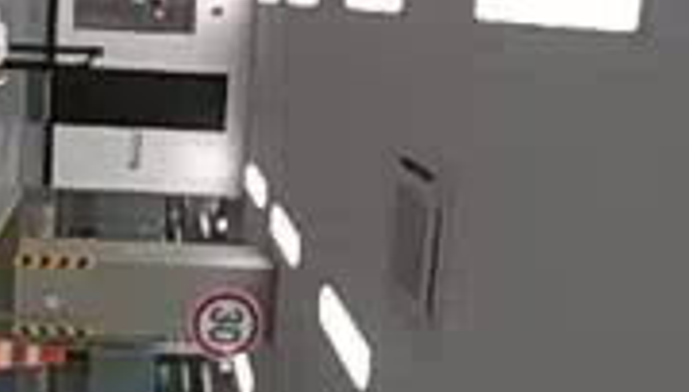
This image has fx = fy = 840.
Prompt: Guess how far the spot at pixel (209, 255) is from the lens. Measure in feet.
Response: 26.5ft

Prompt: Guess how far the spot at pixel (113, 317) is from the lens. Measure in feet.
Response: 25.5ft

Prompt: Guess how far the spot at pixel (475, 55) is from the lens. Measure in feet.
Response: 12.7ft

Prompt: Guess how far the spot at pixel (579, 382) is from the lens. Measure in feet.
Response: 10.2ft

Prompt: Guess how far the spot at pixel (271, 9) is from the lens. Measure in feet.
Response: 27.3ft

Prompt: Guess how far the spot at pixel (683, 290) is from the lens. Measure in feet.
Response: 8.5ft

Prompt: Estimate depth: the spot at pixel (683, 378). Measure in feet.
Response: 8.5ft

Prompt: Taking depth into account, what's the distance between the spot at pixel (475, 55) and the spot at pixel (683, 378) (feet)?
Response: 5.8ft

